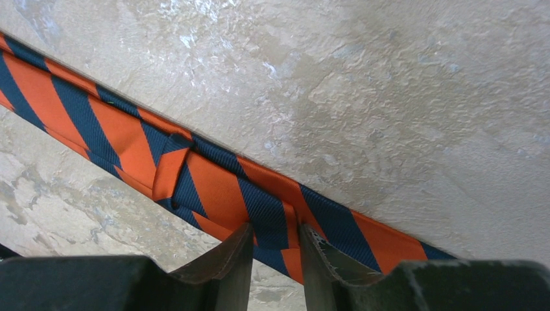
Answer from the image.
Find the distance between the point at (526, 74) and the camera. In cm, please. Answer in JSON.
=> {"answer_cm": 9.6}
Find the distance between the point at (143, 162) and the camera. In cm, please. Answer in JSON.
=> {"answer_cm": 15.3}
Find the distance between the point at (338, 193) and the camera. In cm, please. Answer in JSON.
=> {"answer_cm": 13.9}
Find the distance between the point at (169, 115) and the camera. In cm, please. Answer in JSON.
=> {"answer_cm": 14.9}
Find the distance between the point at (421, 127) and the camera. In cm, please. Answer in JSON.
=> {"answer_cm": 11.4}
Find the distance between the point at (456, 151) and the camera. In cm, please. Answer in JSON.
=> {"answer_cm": 11.4}
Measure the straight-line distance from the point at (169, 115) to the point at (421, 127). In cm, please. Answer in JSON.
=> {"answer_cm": 12.2}
